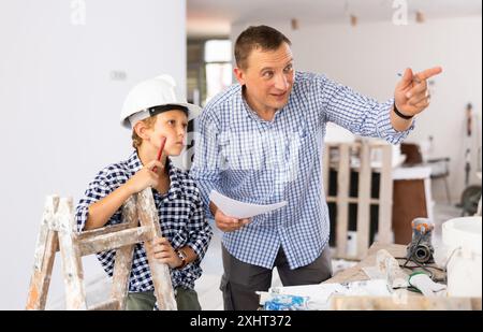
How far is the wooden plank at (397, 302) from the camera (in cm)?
103.8
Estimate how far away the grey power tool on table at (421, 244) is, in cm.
194.2
